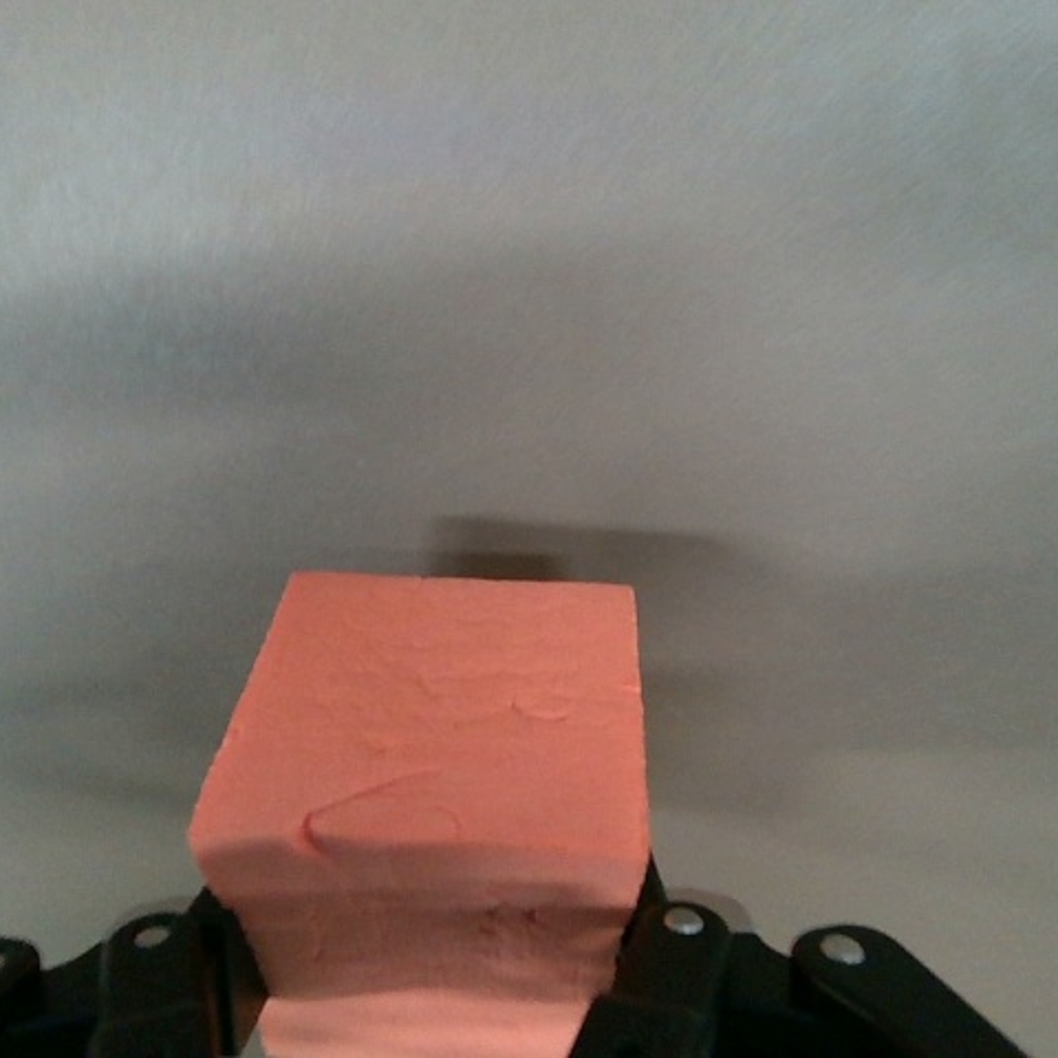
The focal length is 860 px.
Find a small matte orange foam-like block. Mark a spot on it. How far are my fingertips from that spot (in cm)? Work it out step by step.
Where the fingertips would meet: pixel (447, 843), depth ≈ 16.4 cm
Small matte orange foam-like block: pixel (422, 825), depth ≈ 10.9 cm
Forward = object depth - fingertip depth = 10.9 - 16.4 = -5.5 cm
Right of the fingertips ≈ 0.0 cm
Down from the fingertips ≈ -2.2 cm
Straight-line distance = √(forward² + right² + down²) = √((-5.5)² + 0.0² + (-2.2)²) = 5.9 cm
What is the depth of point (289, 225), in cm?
17.2
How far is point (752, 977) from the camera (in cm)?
10.8
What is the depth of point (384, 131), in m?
0.163
